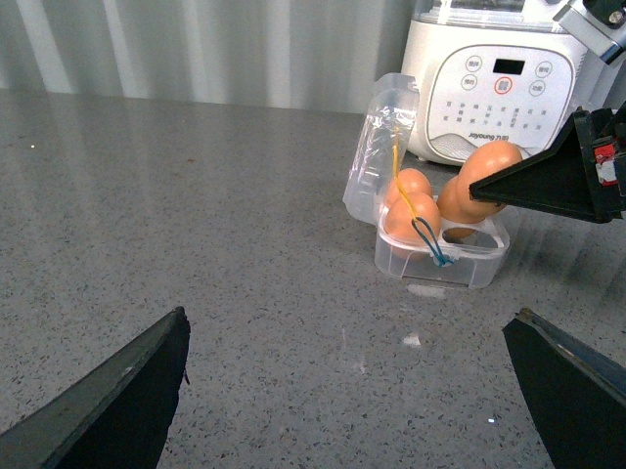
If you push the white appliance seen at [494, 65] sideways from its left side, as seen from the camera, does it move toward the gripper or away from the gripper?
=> away from the gripper
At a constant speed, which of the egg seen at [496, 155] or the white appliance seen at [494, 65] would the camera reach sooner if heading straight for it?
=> the egg
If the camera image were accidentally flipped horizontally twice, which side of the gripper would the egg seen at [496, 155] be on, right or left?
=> right
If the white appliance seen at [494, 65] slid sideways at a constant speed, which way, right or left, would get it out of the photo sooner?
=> right
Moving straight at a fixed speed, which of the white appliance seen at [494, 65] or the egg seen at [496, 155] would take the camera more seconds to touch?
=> the white appliance
